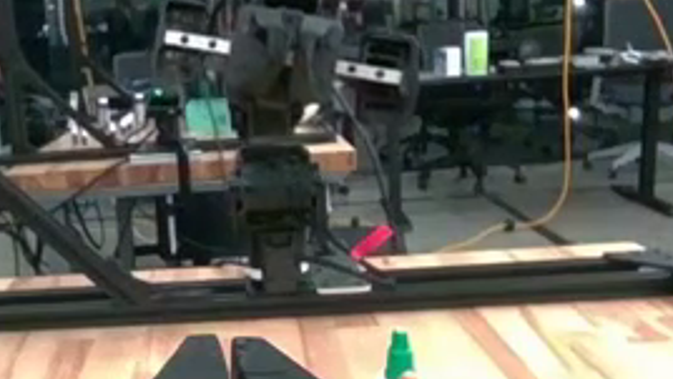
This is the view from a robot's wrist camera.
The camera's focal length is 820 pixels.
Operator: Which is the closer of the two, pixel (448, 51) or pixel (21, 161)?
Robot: pixel (21, 161)
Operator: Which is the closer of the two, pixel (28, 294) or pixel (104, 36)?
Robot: pixel (28, 294)
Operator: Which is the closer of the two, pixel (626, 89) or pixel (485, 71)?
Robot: pixel (485, 71)
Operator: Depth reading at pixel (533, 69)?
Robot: 4.41 m
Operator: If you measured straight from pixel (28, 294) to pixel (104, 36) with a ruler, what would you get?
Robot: 3.51 m
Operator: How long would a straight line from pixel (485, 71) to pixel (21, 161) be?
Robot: 2.90 m
